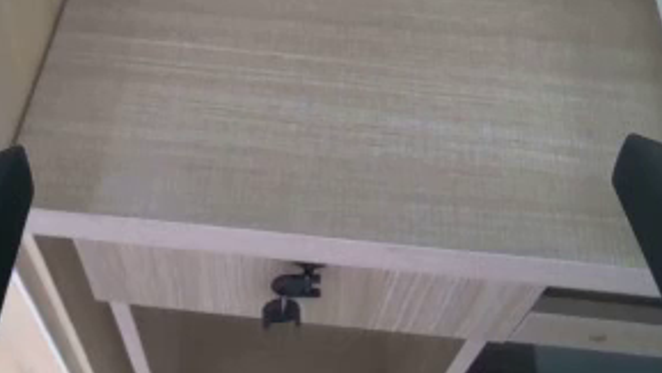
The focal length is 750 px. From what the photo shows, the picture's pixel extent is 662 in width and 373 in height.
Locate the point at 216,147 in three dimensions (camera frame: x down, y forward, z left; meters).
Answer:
(-0.022, 0.425, 0.065)

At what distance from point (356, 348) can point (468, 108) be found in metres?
0.590

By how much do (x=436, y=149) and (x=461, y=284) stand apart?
8.5cm

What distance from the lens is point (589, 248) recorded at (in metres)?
0.418

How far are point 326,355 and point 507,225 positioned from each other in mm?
619

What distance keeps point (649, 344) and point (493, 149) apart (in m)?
0.198

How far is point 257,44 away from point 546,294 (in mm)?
247

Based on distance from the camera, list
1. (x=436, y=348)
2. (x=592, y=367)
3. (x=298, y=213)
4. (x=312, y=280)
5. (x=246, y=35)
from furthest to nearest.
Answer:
1. (x=592, y=367)
2. (x=436, y=348)
3. (x=246, y=35)
4. (x=312, y=280)
5. (x=298, y=213)

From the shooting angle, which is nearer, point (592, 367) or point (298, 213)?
point (298, 213)

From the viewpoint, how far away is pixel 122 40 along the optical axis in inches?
18.26

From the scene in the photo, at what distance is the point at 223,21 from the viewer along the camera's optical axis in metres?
0.483

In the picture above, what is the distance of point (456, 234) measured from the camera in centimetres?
41.2

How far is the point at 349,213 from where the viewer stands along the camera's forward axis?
0.411m

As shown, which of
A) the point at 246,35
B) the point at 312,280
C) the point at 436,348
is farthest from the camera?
the point at 436,348

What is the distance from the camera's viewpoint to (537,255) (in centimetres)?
41.1

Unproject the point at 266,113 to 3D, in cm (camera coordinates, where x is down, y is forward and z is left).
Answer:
(-4.2, 44.4, 3.8)

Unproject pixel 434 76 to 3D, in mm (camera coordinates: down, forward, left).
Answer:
(-67, 477, -63)

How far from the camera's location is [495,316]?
1.661ft

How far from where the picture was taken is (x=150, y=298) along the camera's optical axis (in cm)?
51.1

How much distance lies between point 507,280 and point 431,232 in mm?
52

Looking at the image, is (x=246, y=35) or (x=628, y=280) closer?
(x=628, y=280)

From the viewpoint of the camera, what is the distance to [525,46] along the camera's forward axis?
1.647 feet
